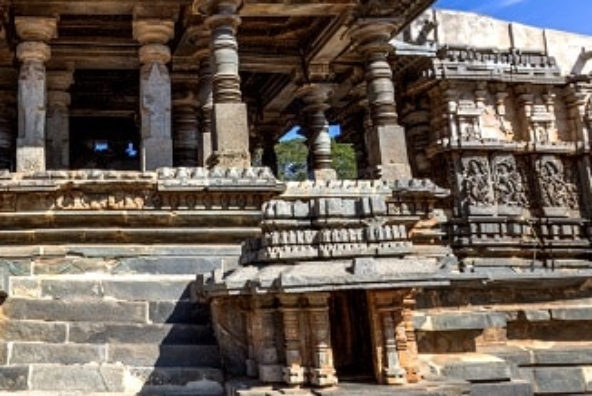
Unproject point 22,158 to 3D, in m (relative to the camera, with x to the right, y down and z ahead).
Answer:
(-4.78, -0.64, 11.02)

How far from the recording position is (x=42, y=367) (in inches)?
202

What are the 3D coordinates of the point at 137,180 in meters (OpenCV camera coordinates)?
(-2.00, -0.21, 8.22)

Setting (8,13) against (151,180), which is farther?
(8,13)

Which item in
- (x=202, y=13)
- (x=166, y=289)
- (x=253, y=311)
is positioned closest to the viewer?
(x=253, y=311)

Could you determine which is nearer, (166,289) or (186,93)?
(166,289)

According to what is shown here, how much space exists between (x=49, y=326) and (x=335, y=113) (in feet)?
52.4

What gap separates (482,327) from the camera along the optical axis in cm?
684

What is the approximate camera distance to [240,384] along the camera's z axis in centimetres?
496

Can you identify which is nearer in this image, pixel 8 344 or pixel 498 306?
pixel 8 344

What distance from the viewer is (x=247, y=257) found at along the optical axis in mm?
5354

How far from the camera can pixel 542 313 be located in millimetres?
8124

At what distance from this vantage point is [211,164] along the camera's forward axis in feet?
37.4

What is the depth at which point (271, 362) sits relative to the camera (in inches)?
193

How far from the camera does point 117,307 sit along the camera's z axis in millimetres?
5992

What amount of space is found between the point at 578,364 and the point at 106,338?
5060mm

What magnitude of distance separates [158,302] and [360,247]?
2165 millimetres

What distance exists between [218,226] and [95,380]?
3679 mm

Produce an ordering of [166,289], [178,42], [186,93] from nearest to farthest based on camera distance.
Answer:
[166,289] → [178,42] → [186,93]

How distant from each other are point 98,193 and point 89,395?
3.69m

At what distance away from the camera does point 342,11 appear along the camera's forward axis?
45.0 ft

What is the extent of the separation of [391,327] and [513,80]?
1542cm

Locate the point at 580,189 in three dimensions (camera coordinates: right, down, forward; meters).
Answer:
(6.97, -0.39, 19.36)
